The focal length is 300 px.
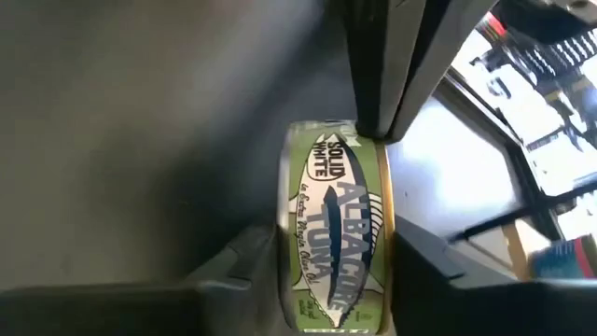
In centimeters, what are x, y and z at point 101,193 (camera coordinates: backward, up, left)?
(-12.4, -1.0, 8.4)

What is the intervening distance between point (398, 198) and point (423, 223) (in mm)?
31

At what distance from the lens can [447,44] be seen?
0.089 metres

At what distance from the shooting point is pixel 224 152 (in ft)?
0.560

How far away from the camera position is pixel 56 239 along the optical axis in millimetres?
108

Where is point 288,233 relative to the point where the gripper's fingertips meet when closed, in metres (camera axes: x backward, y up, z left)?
(0.025, 0.001, 0.015)

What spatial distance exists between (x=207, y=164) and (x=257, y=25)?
0.153m

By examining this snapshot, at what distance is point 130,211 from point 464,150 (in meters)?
0.386

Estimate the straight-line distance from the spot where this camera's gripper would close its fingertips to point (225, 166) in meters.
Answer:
0.081

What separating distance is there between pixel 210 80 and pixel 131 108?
5.5 centimetres

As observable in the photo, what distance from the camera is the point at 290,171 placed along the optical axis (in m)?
0.088

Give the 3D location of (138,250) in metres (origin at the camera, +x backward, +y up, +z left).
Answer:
(-0.122, -0.033, 0.067)

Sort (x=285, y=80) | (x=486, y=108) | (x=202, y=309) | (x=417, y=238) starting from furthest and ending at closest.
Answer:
(x=486, y=108)
(x=285, y=80)
(x=417, y=238)
(x=202, y=309)

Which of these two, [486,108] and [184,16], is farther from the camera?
[486,108]

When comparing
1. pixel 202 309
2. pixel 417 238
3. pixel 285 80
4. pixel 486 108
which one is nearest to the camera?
pixel 202 309

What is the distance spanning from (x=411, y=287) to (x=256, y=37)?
0.752ft

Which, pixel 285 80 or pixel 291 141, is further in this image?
pixel 285 80

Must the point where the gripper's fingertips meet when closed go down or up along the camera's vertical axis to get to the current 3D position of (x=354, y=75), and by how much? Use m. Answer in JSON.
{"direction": "up", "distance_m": 0.048}

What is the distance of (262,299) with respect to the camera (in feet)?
0.222

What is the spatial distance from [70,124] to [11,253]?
56 millimetres

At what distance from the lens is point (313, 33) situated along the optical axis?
311 mm

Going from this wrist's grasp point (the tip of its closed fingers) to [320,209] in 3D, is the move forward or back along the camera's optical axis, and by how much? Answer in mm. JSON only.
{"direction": "back", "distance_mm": 26}

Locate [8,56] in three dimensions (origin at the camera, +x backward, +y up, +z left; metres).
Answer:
(-0.130, 0.048, 0.128)

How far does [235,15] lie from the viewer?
0.804 feet

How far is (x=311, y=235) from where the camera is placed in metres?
0.083

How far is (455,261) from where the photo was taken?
0.220ft

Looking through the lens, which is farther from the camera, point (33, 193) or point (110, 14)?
point (110, 14)
